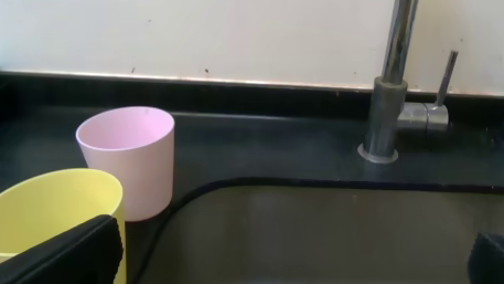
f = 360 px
Does nudging the faucet toward the right edge of the picture mean closing in on the pink cup seen at (x=126, y=135) sideways?
Answer:
no
To spot the faucet near the end of an edge-to-edge sweep of the photo, should the sweep begin at the left or right edge?
Answer:
left
If this photo were rotated 180 degrees, which would then sit nearer the top edge, the yellow cup seen at (x=50, y=202) or the faucet?
Answer:
the yellow cup
Suppose the image were accidentally flipped top-to-bottom. On which side of centre would the pink cup seen at (x=126, y=135) then be, left or right?
Answer:
left
For a loop over y counting down from height-1 in top-left-origin pixel coordinates, which is reached first, the yellow cup seen at (x=50, y=202) or the faucet?
Answer:
the yellow cup
Were the two exactly the same model, which would appear tinier in this gripper's view, the yellow cup seen at (x=50, y=202) or the faucet?
Answer:
the faucet
